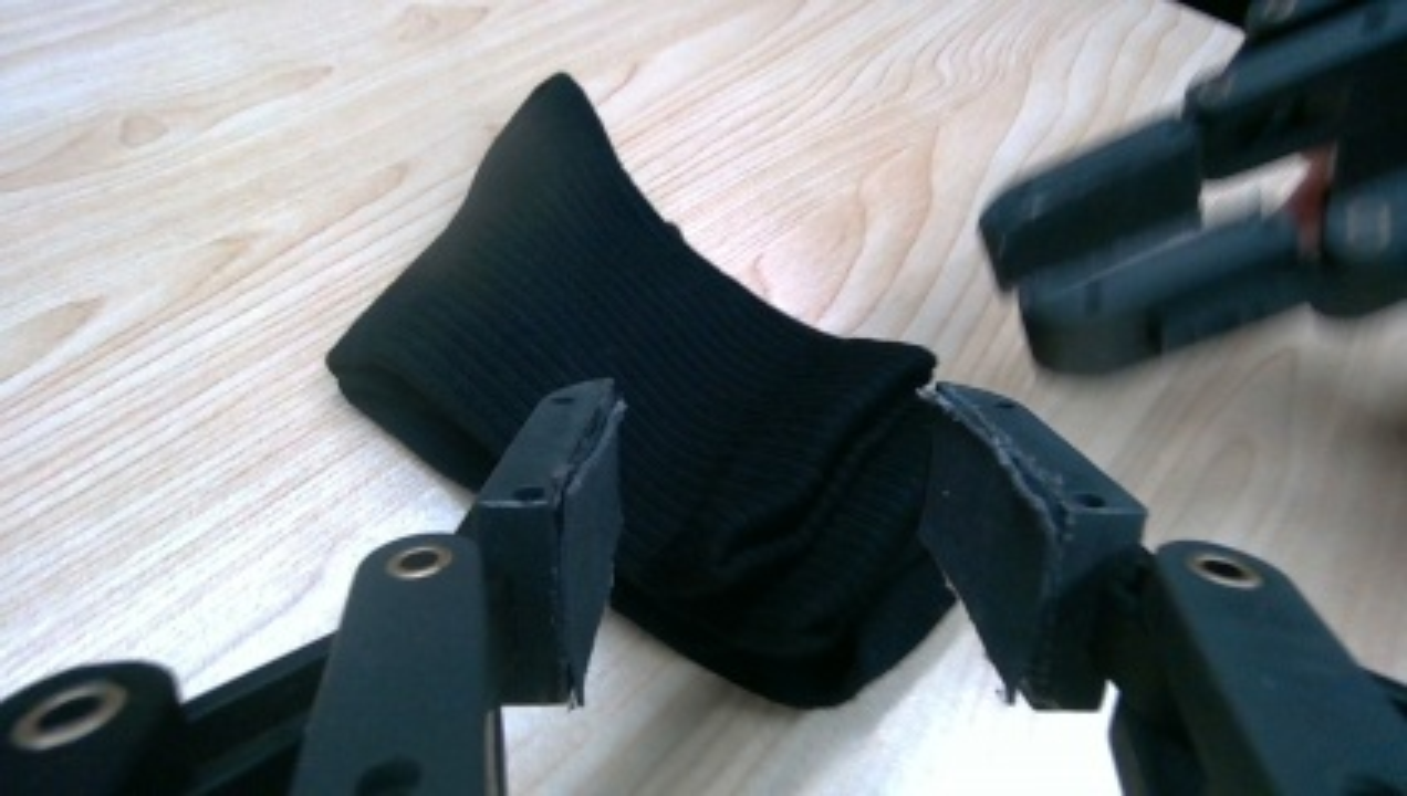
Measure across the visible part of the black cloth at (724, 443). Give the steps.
True span ≈ 13.7 cm
Edge pixels: (447, 228), (940, 611)
Span in the image = √((940 - 447)² + (611 - 228)²) = 624 px
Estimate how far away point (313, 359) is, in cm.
16.6
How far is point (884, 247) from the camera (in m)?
0.219
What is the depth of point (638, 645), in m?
0.137
